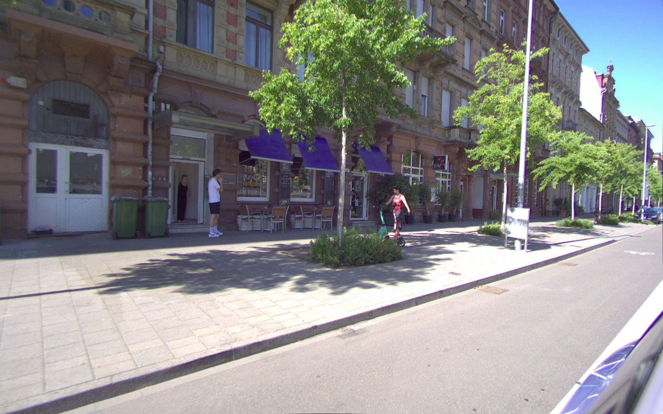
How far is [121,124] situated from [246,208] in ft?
14.7

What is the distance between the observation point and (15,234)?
766 cm

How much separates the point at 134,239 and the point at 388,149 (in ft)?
38.5

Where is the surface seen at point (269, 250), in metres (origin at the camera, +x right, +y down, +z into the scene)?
(-1.36, 1.08, 8.09)

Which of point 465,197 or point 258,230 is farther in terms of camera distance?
point 465,197

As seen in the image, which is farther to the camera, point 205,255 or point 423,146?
point 423,146

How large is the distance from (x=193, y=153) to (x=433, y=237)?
8.62m

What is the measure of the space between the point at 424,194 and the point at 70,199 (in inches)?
594

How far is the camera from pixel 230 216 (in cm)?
1141

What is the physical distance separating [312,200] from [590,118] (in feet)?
149

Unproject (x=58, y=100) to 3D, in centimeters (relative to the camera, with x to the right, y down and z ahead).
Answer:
(-657, -241, 839)

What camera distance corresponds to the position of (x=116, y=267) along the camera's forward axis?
5.87 meters

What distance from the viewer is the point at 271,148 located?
11.6m

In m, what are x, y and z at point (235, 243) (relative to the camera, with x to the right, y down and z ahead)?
(-2.34, 0.99, 8.77)

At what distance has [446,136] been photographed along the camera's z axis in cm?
2023

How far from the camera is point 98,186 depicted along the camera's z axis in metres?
8.97

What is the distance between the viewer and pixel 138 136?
918cm

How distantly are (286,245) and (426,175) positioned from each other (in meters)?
12.1

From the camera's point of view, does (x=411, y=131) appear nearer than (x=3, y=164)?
No

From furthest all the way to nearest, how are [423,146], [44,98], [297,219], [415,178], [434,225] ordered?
[415,178] → [423,146] → [434,225] → [297,219] → [44,98]

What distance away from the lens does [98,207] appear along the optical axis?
8.99 metres

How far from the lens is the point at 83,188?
345 inches

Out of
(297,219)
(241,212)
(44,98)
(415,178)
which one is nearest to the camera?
(44,98)
